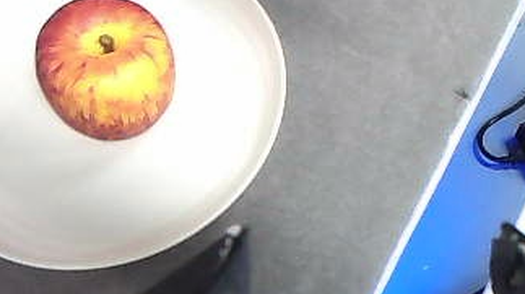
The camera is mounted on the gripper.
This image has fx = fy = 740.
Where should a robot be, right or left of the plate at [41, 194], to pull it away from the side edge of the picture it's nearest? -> Right.
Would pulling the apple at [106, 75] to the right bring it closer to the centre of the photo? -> Yes.
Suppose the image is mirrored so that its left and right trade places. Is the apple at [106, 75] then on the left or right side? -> Right.
